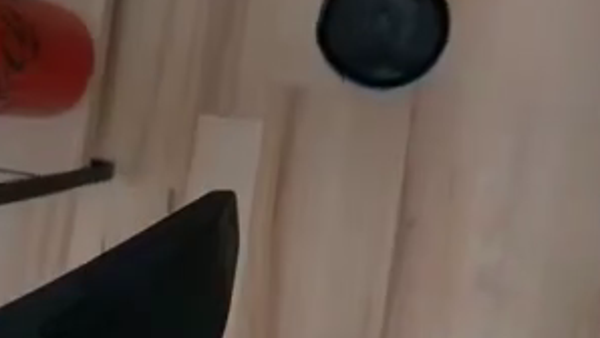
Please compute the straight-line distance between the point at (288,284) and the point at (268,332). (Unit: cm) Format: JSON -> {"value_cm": 3.3}
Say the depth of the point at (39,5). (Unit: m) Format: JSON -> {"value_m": 0.333}
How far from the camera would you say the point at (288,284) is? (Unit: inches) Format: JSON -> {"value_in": 16.7}
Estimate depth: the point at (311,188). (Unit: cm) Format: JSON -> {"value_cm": 41.9}
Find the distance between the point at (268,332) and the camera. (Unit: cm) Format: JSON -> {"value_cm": 42.8}
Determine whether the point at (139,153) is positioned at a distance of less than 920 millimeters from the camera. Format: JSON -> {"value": true}
